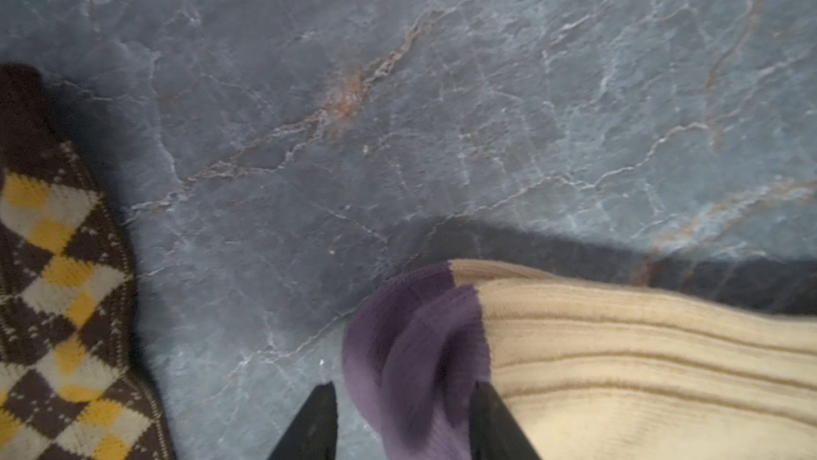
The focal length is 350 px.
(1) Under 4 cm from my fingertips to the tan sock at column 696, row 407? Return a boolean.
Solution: false
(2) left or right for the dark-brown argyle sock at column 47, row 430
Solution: left
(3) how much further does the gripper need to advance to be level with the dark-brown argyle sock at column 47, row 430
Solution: approximately 17 mm
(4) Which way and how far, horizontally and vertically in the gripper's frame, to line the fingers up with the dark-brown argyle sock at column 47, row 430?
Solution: 127 mm left, then 37 mm down
